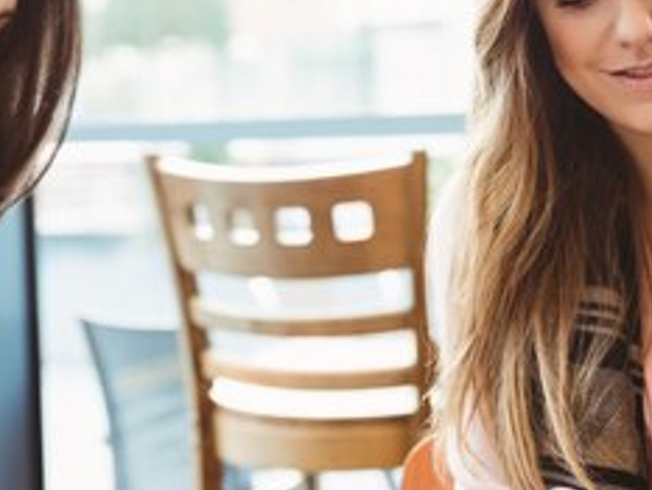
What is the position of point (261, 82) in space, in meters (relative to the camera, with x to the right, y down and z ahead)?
(-0.17, -0.43, 4.20)

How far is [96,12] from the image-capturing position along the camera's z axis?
4.06 meters

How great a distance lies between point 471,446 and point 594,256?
9.3 inches

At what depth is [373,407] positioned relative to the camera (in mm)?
2827

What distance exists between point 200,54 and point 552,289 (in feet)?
8.80

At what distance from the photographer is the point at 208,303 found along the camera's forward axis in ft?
9.48

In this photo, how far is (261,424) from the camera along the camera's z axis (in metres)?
2.82

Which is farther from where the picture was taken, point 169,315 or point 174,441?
point 169,315

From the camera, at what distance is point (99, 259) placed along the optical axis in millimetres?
4194

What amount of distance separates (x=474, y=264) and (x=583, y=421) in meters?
0.21

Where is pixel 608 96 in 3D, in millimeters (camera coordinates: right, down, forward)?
(282, -149, 1619)

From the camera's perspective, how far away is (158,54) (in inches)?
164

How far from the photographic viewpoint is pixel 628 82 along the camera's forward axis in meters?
1.60

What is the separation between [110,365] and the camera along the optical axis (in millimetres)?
3255

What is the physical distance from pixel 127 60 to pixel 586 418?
2745mm

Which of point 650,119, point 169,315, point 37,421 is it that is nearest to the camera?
point 650,119

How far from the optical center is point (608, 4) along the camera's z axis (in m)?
1.59

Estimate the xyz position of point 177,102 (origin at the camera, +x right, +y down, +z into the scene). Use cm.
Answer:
(-39, -37, 415)

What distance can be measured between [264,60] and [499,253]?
2.61 m

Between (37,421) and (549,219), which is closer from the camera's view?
(549,219)

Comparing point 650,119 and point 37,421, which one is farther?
point 37,421

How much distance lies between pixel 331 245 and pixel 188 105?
1588 millimetres

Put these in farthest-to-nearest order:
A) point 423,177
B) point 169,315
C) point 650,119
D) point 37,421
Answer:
point 169,315, point 37,421, point 423,177, point 650,119
